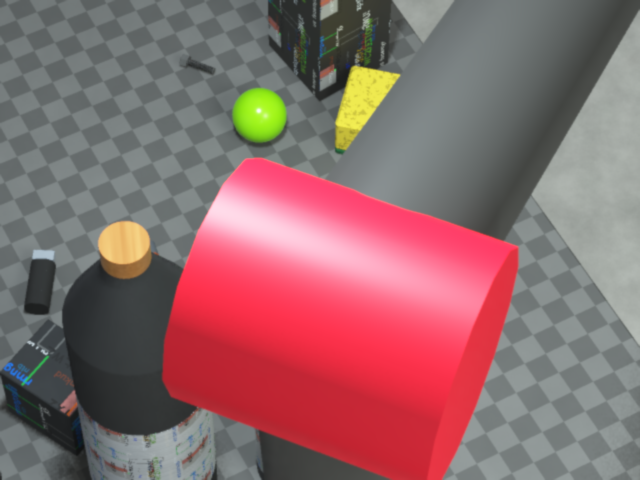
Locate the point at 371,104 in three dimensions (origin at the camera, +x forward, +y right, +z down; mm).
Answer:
(1600, 40, -105)

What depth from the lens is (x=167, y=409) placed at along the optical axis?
1.289 metres

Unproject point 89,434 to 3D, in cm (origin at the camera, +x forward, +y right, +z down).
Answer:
(134.1, -15.0, 12.7)

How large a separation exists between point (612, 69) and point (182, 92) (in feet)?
3.294

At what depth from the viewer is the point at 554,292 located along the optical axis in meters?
1.553

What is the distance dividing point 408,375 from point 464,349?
2.3 centimetres

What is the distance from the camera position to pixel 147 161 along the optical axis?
1617mm

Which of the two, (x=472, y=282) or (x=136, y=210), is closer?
(x=472, y=282)

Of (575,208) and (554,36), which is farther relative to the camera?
(575,208)

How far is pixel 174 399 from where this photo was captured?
4.213ft

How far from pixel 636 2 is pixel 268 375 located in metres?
0.335

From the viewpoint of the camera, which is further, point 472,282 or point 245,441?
point 245,441

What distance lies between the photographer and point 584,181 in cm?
244.3

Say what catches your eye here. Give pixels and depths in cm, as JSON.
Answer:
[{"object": "bolt", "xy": [195, 64], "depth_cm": 166.3}, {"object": "bottle", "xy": [130, 366], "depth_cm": 124.0}]

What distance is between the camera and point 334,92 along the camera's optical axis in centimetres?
165.4

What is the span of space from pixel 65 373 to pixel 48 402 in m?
0.025

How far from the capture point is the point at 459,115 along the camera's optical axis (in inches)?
34.29

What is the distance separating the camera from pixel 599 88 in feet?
8.269
